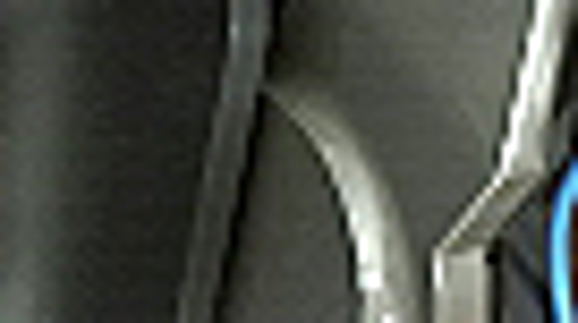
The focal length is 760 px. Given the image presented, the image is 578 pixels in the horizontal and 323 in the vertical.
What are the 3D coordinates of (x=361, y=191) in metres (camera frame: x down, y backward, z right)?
(0.006, -0.166, 0.016)

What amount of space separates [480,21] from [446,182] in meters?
0.034

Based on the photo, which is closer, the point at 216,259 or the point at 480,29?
the point at 480,29

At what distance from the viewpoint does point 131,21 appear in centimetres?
18.1

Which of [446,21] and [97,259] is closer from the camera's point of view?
[446,21]

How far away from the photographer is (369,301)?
16.3 centimetres

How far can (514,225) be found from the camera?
0.171 m

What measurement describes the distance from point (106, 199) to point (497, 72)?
0.099 m

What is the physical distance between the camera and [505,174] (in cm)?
15.0

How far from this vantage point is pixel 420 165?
0.161 m

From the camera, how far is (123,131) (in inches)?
7.32

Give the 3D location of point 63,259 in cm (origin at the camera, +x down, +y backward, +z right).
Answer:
(2.4, -19.7, -5.6)

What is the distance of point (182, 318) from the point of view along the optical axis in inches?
7.50

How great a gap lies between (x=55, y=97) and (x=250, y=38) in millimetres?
53

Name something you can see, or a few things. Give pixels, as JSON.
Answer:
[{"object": "blue cable", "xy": [565, 199]}]

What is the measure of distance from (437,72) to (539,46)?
2.2 cm

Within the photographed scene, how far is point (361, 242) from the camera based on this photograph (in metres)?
0.164
